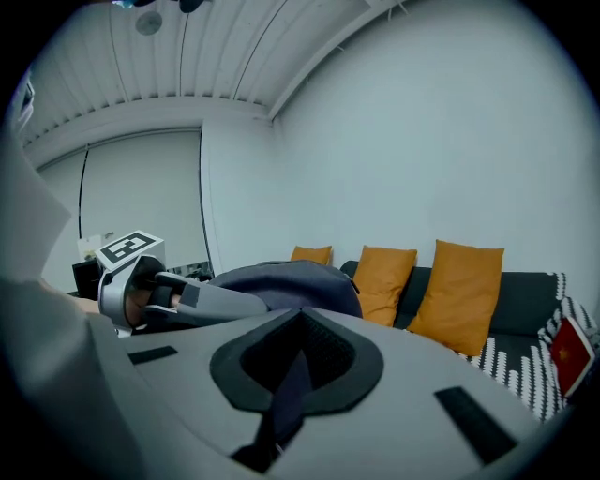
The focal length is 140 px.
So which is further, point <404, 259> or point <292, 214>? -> Point <292, 214>.
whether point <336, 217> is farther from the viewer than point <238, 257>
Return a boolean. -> False
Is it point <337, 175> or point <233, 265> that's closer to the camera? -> Point <337, 175>.
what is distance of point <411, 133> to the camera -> 0.65 metres.
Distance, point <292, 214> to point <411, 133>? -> 1.48 metres.
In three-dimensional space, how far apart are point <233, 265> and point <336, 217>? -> 1.28 metres.
